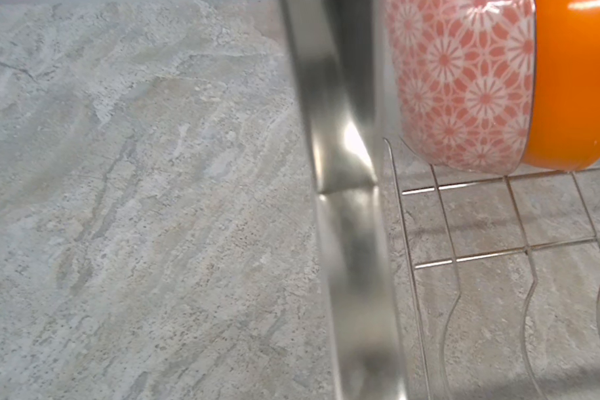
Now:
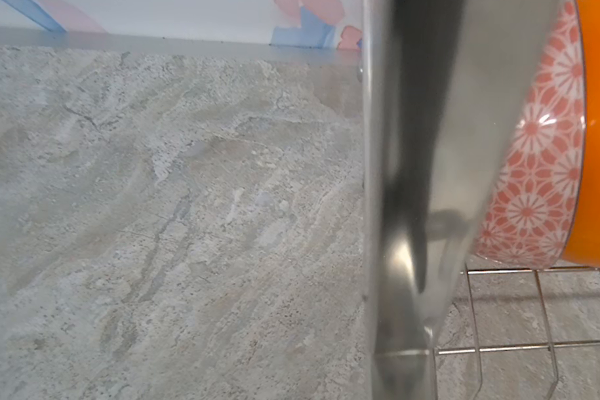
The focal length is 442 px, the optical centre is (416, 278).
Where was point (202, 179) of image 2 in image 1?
[146, 119]
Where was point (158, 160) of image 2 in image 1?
[99, 105]
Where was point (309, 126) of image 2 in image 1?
[252, 59]
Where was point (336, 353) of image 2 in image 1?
[293, 267]
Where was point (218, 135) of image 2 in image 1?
[158, 75]
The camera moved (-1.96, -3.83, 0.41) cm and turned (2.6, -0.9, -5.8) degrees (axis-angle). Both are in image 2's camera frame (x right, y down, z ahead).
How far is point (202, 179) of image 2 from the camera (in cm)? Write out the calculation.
In image 1: (146, 119)
Lens distortion: small, but non-square pixels can throw off triangulation
Estimated depth ~ 27.9 cm
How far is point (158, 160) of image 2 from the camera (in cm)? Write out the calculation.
In image 1: (99, 105)
Lens distortion: small, but non-square pixels can throw off triangulation
Estimated depth ~ 28.2 cm
